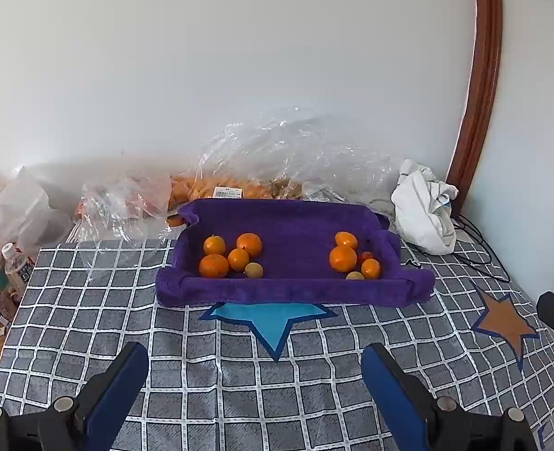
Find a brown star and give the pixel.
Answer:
[503,322]

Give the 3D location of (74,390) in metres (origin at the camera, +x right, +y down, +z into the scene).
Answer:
(-0.226, 0.176, 0.211)

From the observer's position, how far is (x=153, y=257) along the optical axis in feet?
1.346

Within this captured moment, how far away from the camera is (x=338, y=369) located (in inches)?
11.38

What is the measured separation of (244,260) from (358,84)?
0.470m

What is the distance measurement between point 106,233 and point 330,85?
53.7cm

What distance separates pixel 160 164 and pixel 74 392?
501mm

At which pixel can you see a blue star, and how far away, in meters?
(271,317), 0.348 meters

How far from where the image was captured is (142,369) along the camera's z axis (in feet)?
0.306

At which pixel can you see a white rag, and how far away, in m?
[424, 208], 0.494 m

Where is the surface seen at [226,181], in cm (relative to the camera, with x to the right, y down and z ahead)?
(-10.2, -9.0, 56.3)

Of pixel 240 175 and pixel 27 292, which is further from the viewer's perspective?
pixel 240 175

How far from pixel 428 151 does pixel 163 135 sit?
66.8cm

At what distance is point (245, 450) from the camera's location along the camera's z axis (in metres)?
0.201

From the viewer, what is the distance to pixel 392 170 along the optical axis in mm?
639

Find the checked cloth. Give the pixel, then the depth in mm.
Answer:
(241, 412), 232 mm

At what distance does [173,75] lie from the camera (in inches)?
19.45

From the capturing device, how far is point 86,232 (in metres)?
0.400

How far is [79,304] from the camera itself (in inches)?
12.57

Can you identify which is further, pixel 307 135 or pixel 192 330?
pixel 307 135

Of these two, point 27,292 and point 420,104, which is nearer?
point 27,292
